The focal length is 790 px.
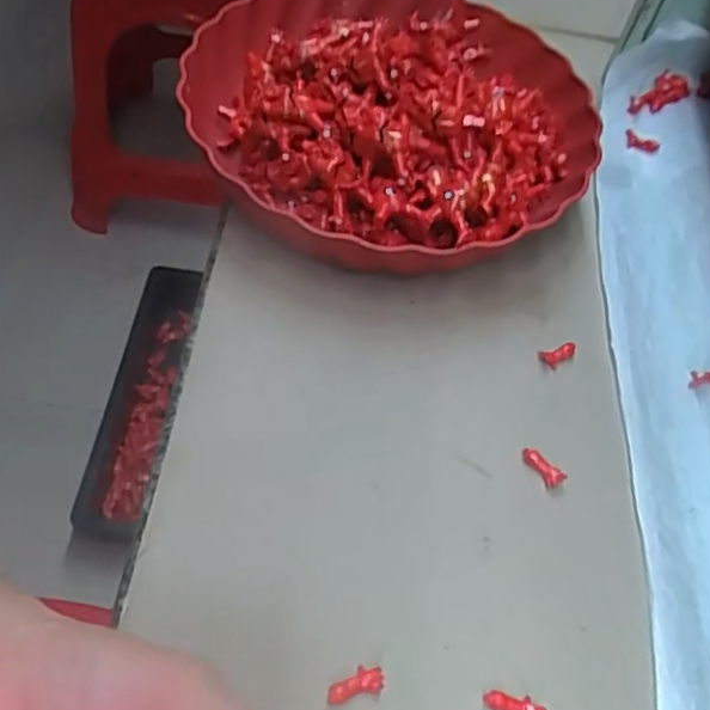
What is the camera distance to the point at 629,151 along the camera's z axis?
506 mm

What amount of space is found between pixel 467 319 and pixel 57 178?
1133 millimetres

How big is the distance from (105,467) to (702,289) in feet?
2.842

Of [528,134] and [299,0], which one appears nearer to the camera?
[528,134]

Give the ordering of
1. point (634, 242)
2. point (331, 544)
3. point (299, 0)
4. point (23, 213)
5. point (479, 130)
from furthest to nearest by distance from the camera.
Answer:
point (23, 213), point (299, 0), point (634, 242), point (479, 130), point (331, 544)

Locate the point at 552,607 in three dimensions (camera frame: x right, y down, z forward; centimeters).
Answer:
(8.5, 10.9, 34.3)

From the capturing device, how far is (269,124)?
421mm

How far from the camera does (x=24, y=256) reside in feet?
4.541

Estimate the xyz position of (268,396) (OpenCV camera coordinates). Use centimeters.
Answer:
(-4.3, 2.0, 38.5)

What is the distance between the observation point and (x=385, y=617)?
32.9 cm

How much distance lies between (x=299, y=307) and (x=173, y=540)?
146 mm

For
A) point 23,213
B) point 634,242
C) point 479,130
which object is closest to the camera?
point 479,130

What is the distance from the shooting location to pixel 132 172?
1324 millimetres

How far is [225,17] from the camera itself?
472 millimetres

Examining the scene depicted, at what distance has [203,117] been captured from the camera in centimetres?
46.7

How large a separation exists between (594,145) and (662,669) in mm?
279

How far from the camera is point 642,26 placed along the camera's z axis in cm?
51.6

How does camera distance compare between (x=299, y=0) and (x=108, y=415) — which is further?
(x=108, y=415)

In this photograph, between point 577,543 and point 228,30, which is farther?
point 228,30

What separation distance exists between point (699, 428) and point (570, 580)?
0.335ft

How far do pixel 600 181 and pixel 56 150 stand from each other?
1126mm

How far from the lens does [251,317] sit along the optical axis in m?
0.415

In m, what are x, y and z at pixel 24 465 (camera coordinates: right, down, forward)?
(-0.494, 0.165, 1.155)
